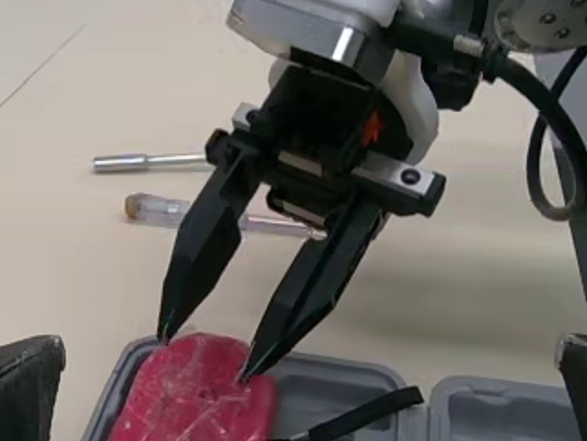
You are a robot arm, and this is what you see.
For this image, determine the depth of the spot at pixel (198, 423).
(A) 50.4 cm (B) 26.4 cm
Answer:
(B) 26.4 cm
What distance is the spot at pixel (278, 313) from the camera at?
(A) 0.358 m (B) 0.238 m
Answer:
(B) 0.238 m
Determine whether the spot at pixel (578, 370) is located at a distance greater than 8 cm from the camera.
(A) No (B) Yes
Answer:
(B) Yes
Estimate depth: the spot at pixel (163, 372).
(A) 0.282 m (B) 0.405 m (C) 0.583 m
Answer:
(A) 0.282 m
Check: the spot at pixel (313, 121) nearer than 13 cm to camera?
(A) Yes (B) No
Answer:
(B) No
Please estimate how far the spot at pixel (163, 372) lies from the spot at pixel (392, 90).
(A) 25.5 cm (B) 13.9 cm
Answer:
(B) 13.9 cm
